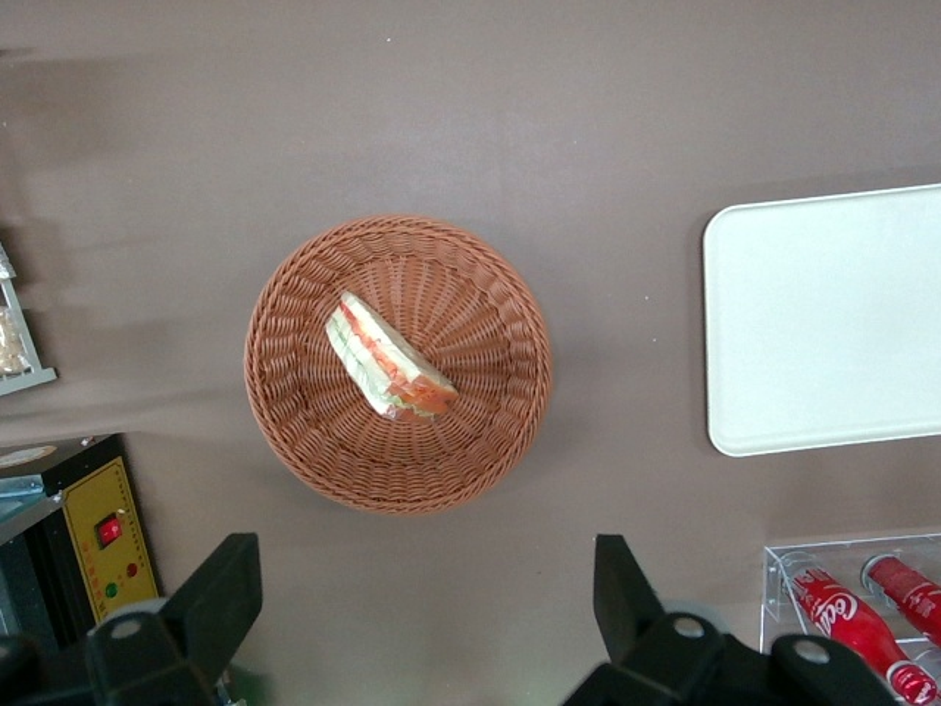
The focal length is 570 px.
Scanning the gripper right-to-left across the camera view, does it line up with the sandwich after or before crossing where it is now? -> after
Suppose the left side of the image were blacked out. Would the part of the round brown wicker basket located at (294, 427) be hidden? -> yes
